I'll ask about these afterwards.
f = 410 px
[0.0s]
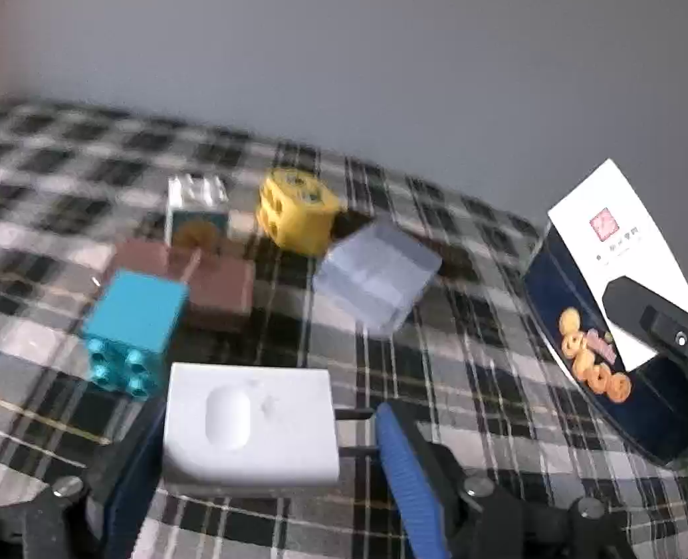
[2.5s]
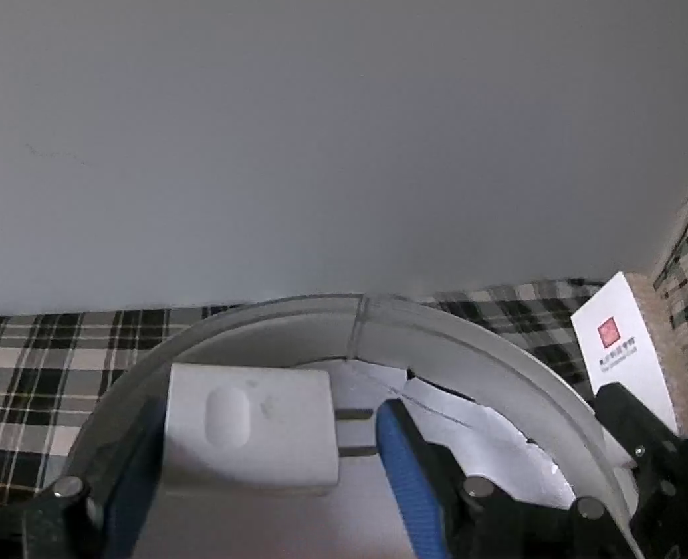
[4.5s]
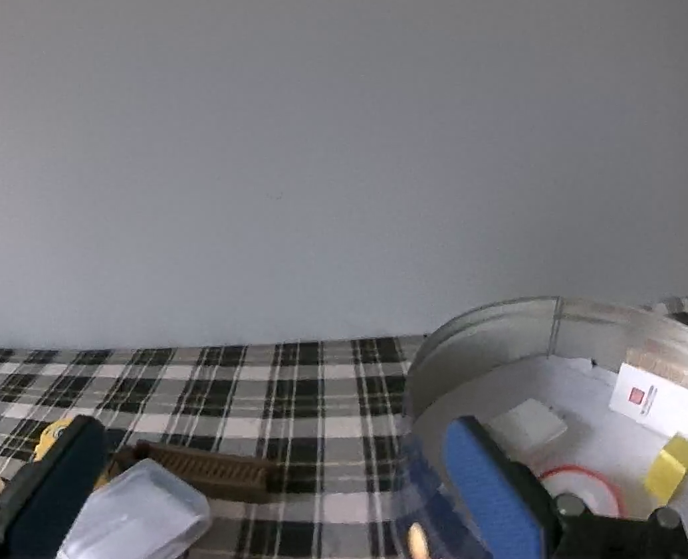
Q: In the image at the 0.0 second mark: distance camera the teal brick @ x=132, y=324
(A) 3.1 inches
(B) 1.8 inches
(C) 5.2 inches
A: C
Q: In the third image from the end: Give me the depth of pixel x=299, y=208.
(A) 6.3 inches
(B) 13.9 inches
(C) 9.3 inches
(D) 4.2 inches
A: C
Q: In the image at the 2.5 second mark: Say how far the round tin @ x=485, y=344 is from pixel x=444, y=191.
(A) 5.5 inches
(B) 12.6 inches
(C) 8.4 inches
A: A
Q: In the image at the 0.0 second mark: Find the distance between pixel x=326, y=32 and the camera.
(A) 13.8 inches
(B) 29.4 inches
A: A
